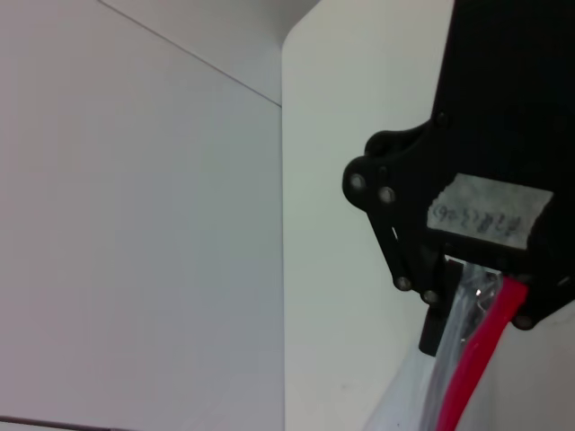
Prompt: From the viewpoint of this shot, is the surface at (x=432, y=57) under 30 cm away? (yes/no)
Response: yes

Prompt: Judge whether the surface at (x=232, y=52) lies more than 19 cm away from the camera. (yes/no)
Response: yes

Prompt: Range to the surface at (x=119, y=130)? Give it in centimetres. Tell me briefly.
Response: Roughly 22.2 cm from the viewpoint.

Prompt: Tell me the distance from the camera to the surface at (x=193, y=130). Give it in centimetres. Answer in a sentence.
Response: I'd say 24.7 cm.

